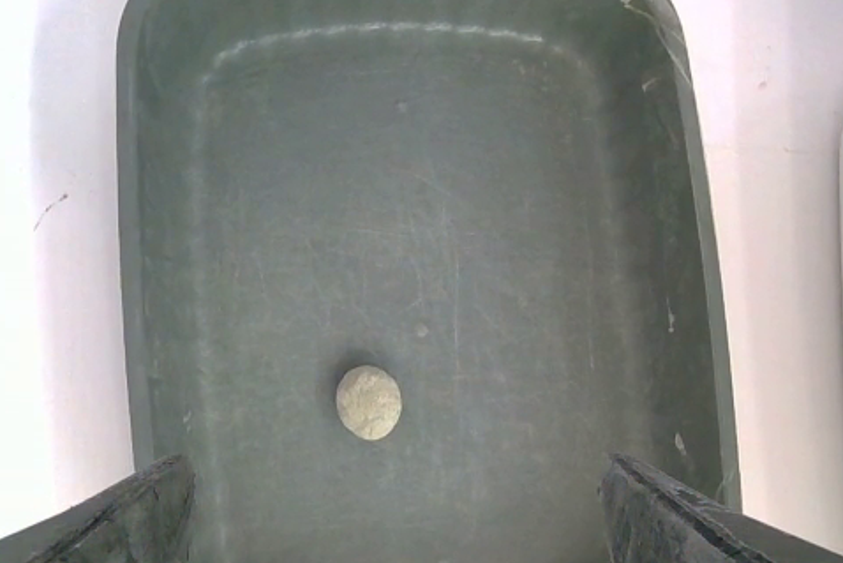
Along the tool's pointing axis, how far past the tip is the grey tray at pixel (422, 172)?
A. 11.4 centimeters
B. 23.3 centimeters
B.
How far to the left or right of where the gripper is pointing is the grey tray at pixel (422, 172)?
Right: 1.2 centimeters
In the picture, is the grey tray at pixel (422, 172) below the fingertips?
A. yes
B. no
B.
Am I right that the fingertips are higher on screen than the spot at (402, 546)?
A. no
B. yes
B.
